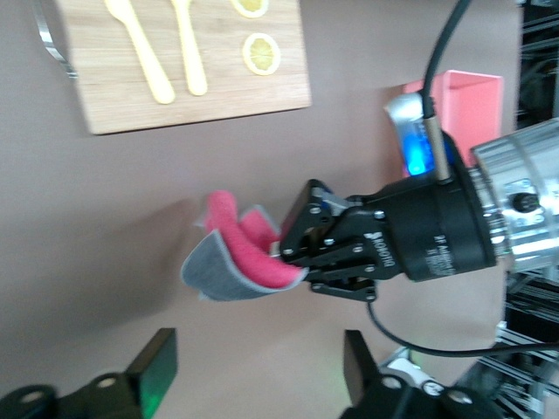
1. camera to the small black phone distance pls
No small black phone in view, so I can't say.
2. Find the cloth. Give the pixel, then the depth in m.
(240, 258), 0.312 m
